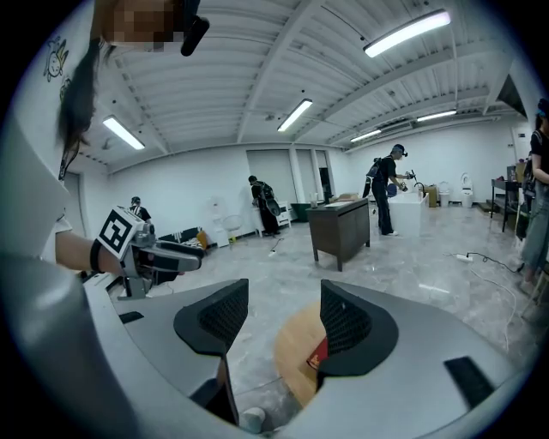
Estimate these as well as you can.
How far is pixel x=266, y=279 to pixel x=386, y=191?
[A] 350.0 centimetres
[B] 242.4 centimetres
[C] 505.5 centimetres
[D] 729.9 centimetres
B

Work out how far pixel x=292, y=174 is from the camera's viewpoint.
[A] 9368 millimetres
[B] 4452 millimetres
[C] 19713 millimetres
B

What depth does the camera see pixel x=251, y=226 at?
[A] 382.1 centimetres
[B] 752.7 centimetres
A

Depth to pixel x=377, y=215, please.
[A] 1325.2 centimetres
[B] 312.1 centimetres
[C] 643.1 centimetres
B

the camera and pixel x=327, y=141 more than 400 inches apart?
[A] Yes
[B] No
B

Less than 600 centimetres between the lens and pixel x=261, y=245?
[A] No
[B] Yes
B

